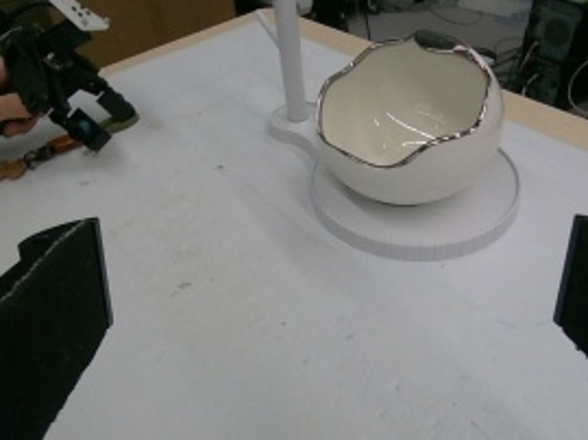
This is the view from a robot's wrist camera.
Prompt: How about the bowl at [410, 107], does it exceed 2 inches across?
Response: yep

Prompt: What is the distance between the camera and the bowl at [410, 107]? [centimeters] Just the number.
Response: 38.2

